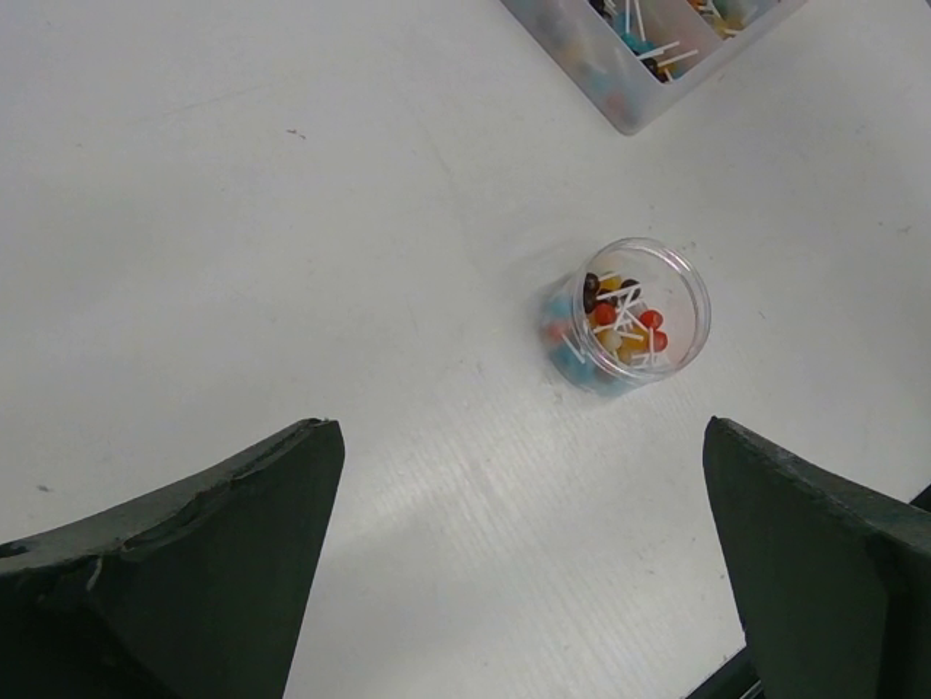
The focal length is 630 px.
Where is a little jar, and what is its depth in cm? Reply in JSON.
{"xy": [626, 309], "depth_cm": 40.1}
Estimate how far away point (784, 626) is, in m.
0.102
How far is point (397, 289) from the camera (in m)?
0.379
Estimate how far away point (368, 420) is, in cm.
35.5
